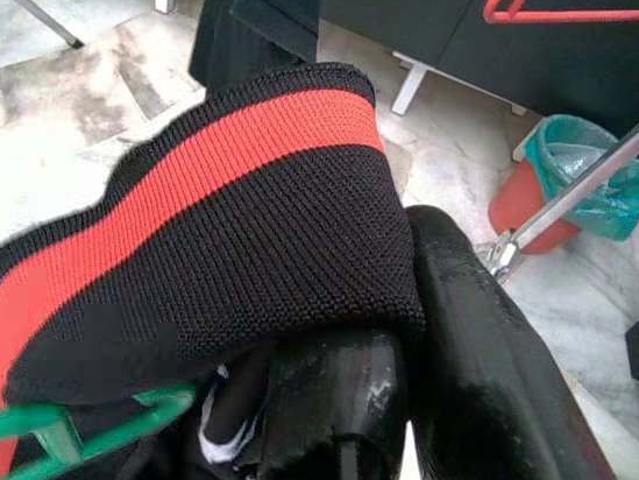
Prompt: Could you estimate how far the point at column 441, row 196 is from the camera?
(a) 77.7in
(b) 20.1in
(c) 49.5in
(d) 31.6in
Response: c

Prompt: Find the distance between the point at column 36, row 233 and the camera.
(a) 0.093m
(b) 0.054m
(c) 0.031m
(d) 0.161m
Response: a

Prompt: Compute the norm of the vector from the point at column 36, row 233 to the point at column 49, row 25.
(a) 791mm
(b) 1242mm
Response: b

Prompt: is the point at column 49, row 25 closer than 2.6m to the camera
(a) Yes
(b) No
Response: a

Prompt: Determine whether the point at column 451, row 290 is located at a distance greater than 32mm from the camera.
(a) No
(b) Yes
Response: b

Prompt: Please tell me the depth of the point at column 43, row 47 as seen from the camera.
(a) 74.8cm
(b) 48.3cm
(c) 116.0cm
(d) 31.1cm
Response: c

